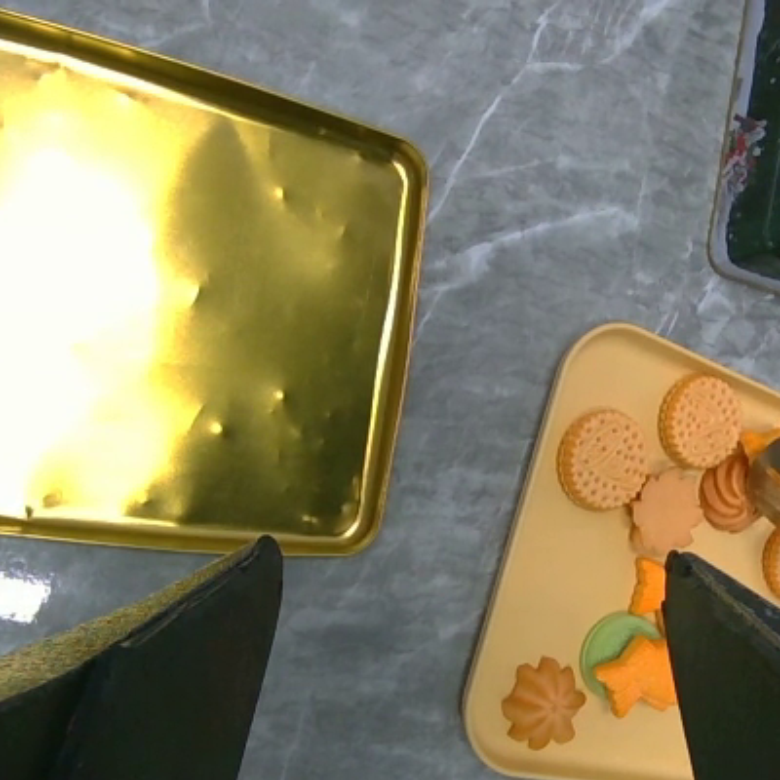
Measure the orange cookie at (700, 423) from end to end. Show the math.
True size ≈ 4.7 cm
Edge pixels: (700, 375), (700, 467)
Size in pixels = 467 - 375 = 92 px
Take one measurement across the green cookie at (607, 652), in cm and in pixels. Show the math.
True size ≈ 4.2 cm
Edge pixels: (584, 679), (639, 616)
Size in pixels = √((639 - 584)² + (679 - 616)²) = 84 px
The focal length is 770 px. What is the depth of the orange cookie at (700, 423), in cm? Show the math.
Depth = focal length × true size / size in pixels = 770 × 4.7 / 92 = 39.3 cm
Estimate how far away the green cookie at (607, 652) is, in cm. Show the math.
Depth = focal length × true size / size in pixels = 770 × 4.2 / 84 = 38.5 cm
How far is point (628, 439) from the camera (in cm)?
36.9
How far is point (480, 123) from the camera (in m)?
0.341
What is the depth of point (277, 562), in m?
0.149
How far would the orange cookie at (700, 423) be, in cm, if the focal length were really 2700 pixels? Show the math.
Depth = focal length × true size / size in pixels = 2700 × 4.7 / 92 = 137.9 cm
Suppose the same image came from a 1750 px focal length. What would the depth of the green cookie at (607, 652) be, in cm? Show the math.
Depth = focal length × true size / size in pixels = 1750 × 4.2 / 84 = 87.5 cm
